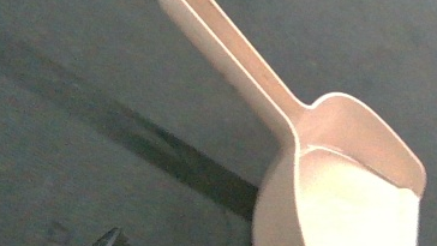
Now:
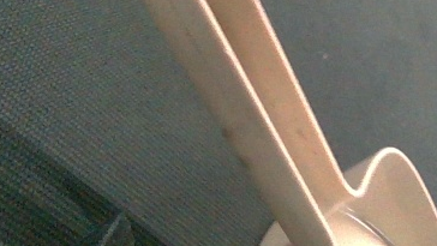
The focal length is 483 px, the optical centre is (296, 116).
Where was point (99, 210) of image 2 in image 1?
[172, 141]
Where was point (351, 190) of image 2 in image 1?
[306, 107]
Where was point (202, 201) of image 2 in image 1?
[233, 142]
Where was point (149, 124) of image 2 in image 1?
[195, 104]
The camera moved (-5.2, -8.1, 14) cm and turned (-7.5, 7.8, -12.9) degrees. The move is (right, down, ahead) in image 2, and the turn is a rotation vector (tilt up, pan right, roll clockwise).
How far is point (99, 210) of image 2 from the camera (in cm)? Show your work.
Match in image 1: (172, 141)
Lens distortion: small
With the camera's turn undone = (172, 141) rotated by (7.5, -7.8, 12.9) degrees = (103, 40)
Disparity in y = 40 - 210 = -170 px
Pixels from centre = 40 - 116 = -76 px
Depth = (focal length × move down - pixels from centre × move ahead) / disparity = (483 × (-8.1) - (-76) × 14) / (-170) = (-3912.3 - (-1064)) / (-170) = -2848.3 / (-170) = 16.8 cm
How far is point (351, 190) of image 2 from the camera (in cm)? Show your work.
Match in image 1: (306, 107)
Lens distortion: small
With the camera's turn undone = (306, 107) rotated by (7.5, -7.8, 12.9) degrees = (249, 38)
Disparity in y = 38 - 190 = -152 px
Pixels from centre = 38 - 116 = -78 px
Depth = (focal length × move down - pixels from centre × move ahead) / disparity = (483 × (-8.1) - (-78) × 14) / (-152) = (-3912.3 - (-1092)) / (-152) = -2820.3 / (-152) = 18.6 cm
